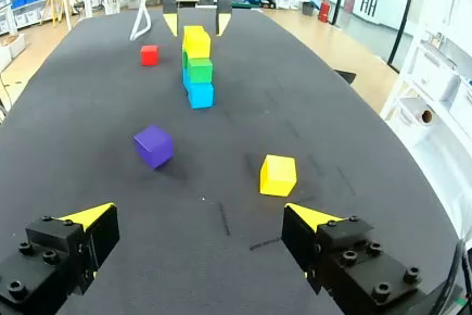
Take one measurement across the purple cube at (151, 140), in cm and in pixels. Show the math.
Actual span ≈ 4.1 cm
Edges: (144, 129), (165, 161)
Apparent span = √((165 − 144)² + (161 − 129)²) = 38 px
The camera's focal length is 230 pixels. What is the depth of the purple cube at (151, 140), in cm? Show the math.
Distance from the camera = focal length × actual span ÷ apparent span = 230 × 4.1 ÷ 38 = 24.8 cm
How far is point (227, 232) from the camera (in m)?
0.19
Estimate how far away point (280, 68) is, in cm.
42.9
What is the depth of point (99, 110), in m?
0.31
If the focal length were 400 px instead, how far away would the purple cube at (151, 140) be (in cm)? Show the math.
Distance from the camera = focal length × actual span ÷ apparent span = 400 × 4.1 ÷ 38 = 43.2 cm
